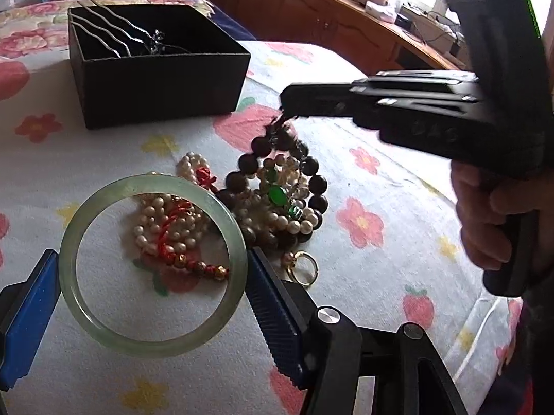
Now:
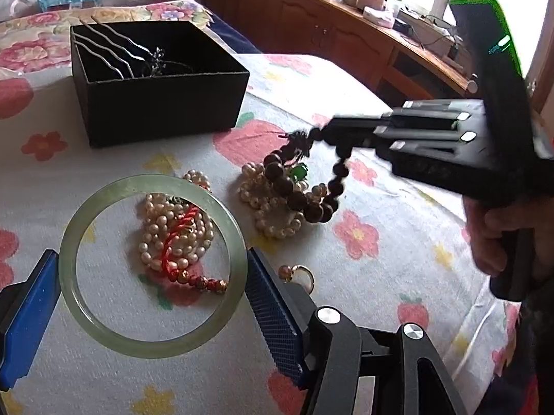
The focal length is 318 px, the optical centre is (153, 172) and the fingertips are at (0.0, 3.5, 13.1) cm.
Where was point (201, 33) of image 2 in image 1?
[201, 16]
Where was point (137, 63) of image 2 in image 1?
[135, 45]
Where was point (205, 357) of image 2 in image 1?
[202, 348]
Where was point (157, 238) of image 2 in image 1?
[153, 221]
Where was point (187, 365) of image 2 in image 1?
[183, 357]
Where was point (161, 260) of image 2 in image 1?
[157, 244]
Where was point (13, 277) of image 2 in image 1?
[1, 261]
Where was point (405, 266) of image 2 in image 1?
[410, 257]
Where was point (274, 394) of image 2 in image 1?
[276, 388]
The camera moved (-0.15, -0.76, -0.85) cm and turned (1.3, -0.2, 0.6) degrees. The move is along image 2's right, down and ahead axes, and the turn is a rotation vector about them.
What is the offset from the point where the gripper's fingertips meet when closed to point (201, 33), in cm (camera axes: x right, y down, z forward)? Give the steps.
In image 1: (201, 16)
Lens distortion: too large to triangulate
Estimated depth ≈ 29.2 cm
Right of the camera ≈ 4.8 cm
Down from the camera ≈ -13.9 cm
From the fingertips = (right, down, depth) − fingertips = (4.8, -13.9, 29.2) − (0.0, 3.5, 13.1) = (4.8, -17.4, 16.1) cm
If I closed now, would that point be between the fingertips? no
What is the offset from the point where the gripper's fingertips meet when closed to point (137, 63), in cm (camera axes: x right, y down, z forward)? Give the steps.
In image 1: (135, 45)
Lens distortion: small
With the camera's turn undone = (135, 45) rotated by (-1.3, 0.2, -0.6) degrees = (135, 54)
Shift in y = 54 − 63 = -9 px, too small to triangulate
Estimated depth ≈ 28.2 cm
Right of the camera ≈ -1.5 cm
Down from the camera ≈ -10.1 cm
From the fingertips = (right, down, depth) − fingertips = (-1.5, -10.1, 28.2) − (0.0, 3.5, 13.1) = (-1.5, -13.6, 15.1) cm
If I closed now, would that point be between the fingertips? no
